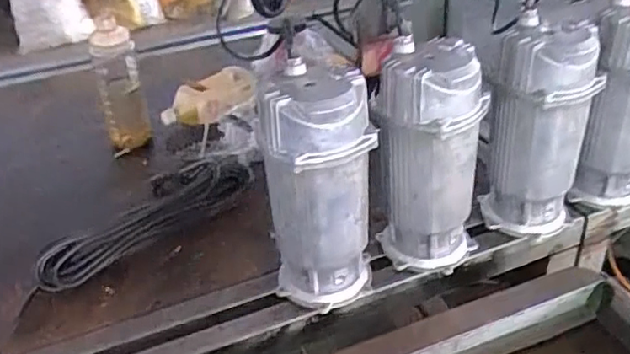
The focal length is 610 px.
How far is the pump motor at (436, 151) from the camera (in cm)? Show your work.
Opposite edges: (435, 37), (435, 269)
Physical span ≈ 30.9 cm
Span in the image = 269 - 37 = 232 px
Distance = focal length × physical span / span in the image = 610 × 30.9 / 232 = 81.2 cm
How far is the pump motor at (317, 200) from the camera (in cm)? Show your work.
Opposite edges: (311, 61), (327, 310)
Physical span ≈ 31.6 cm
Span in the image = √((327 - 311)² + (310 - 61)²) = 250 px
Distance = focal length × physical span / span in the image = 610 × 31.6 / 250 = 77.1 cm
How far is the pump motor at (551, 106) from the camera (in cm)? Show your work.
Opposite edges: (570, 21), (507, 234)
Physical span ≈ 31.5 cm
Span in the image = √((570 - 507)² + (234 - 21)²) = 222 px
Distance = focal length × physical span / span in the image = 610 × 31.5 / 222 = 86.6 cm
